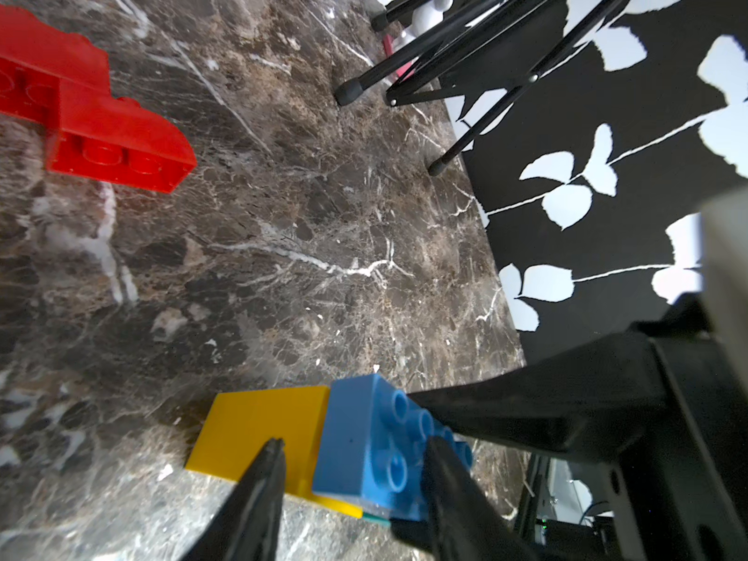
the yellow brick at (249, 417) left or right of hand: left
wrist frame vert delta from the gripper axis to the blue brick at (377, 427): up by 0.01 m
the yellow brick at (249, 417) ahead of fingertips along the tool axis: 0.03 m
